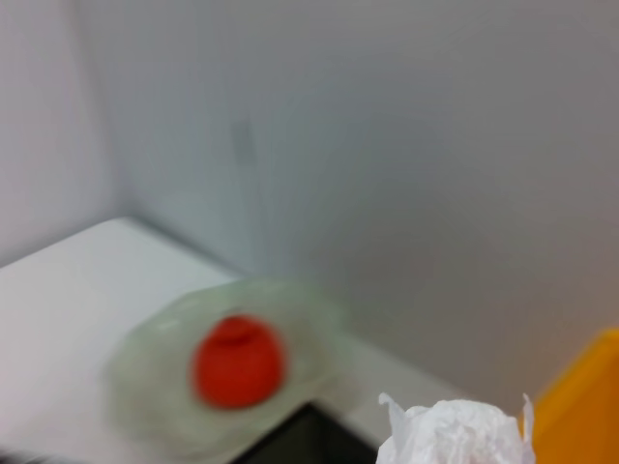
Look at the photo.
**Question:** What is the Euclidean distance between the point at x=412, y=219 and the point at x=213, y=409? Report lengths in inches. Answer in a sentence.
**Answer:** The estimated distance from the point at x=213, y=409 to the point at x=412, y=219 is 10.1 inches.

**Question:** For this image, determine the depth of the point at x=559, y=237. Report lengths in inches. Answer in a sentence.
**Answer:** From where the picture was taken, the point at x=559, y=237 is about 14.1 inches away.

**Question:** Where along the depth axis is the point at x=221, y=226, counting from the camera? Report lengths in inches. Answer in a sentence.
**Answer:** In camera coordinates, the point at x=221, y=226 has a depth of 25.8 inches.

